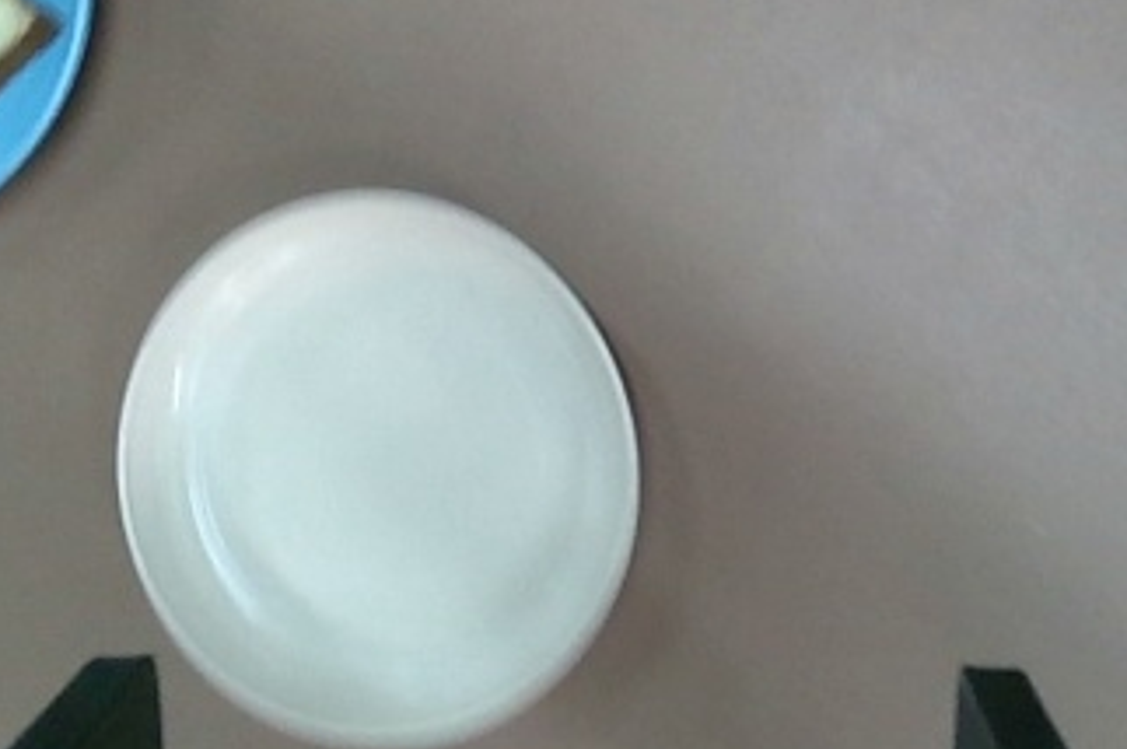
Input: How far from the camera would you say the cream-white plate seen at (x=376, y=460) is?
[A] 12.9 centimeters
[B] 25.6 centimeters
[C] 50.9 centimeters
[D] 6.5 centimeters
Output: [C] 50.9 centimeters
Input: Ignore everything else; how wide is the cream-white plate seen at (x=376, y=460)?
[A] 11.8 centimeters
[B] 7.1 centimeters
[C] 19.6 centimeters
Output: [C] 19.6 centimeters
